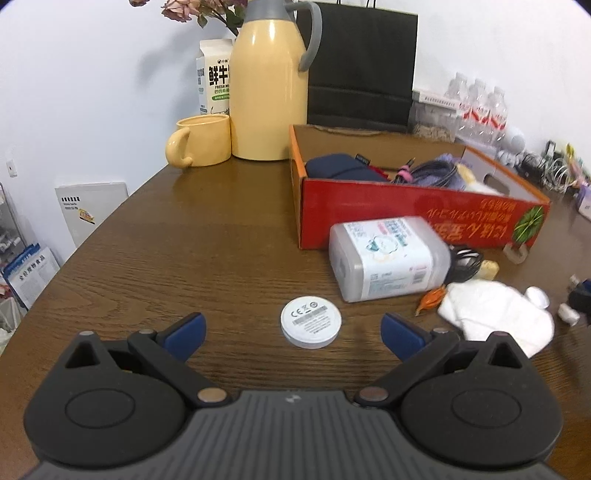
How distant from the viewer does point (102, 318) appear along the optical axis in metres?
0.179

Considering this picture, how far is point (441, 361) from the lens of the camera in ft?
0.242

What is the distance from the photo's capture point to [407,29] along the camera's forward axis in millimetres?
395

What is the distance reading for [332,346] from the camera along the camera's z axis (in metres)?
0.174

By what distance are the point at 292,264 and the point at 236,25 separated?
20.49 inches

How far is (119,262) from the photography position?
0.773ft

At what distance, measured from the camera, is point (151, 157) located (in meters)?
0.734

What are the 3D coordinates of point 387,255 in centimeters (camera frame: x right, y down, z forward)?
(6.5, 0.6, 18.6)

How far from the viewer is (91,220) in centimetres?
88.1

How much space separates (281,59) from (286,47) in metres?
0.023

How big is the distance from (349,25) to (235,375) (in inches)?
24.17

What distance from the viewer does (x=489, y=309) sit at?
17.9 centimetres

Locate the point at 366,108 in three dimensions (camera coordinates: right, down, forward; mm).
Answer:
(154, -292, 518)

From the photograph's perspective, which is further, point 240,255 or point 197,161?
point 197,161

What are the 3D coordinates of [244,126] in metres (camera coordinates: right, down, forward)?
(-0.083, -0.202, 0.428)

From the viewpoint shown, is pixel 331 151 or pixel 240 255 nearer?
pixel 240 255

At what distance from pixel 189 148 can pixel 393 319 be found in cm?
42.0

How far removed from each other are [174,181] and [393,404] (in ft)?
1.376

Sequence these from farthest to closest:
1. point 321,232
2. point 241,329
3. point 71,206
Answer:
point 71,206
point 321,232
point 241,329

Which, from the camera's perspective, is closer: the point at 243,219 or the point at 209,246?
the point at 209,246

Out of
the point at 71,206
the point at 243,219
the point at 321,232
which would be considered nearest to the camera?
the point at 321,232

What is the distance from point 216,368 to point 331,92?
0.545 metres

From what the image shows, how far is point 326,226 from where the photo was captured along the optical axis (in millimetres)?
241
